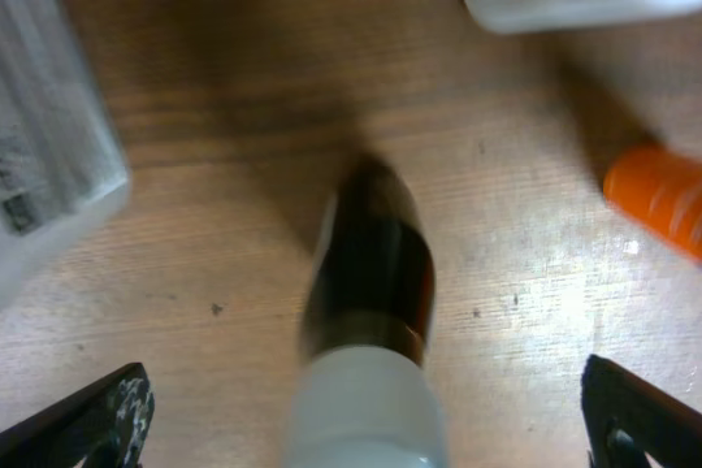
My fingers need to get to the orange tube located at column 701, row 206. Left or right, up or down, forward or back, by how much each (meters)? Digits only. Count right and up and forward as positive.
[0.10, 0.03, 0.04]
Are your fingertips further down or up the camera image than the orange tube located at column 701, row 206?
down
